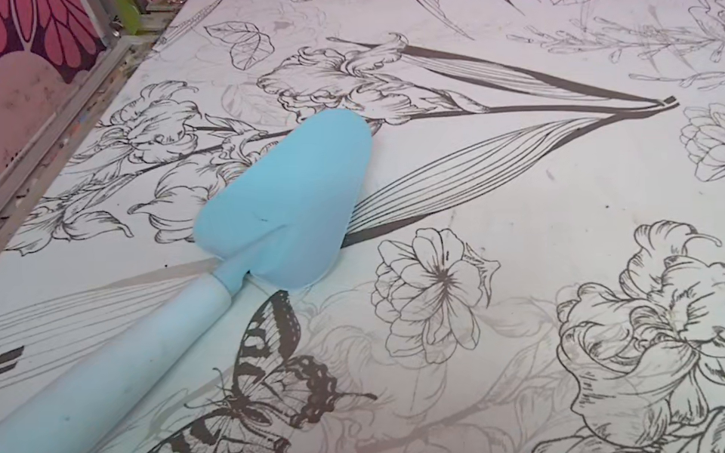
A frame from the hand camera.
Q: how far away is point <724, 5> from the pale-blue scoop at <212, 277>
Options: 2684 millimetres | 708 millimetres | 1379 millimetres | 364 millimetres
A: 364 millimetres
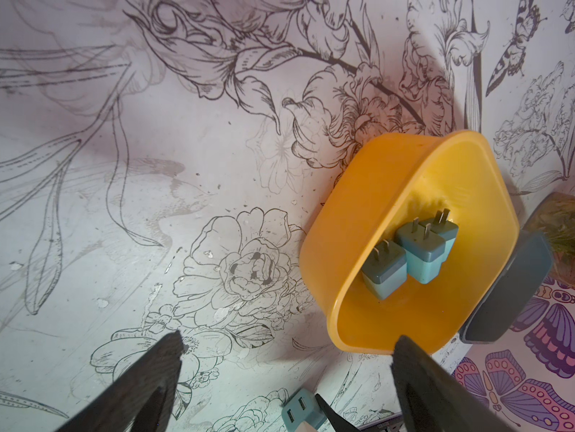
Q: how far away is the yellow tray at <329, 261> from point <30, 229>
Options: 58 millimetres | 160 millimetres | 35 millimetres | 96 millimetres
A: 160 millimetres
